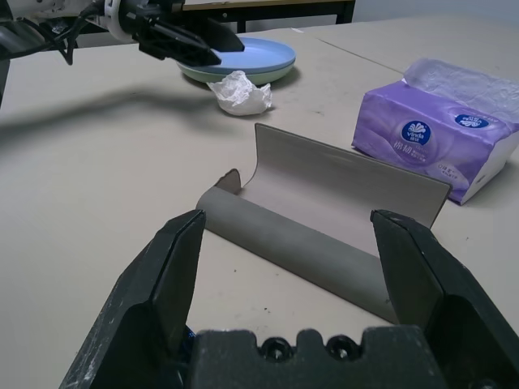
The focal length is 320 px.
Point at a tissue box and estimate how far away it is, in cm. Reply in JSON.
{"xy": [430, 134], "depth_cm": 27.1}
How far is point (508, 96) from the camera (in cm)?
26.0
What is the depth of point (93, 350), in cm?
6.5
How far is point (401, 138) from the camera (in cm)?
29.3
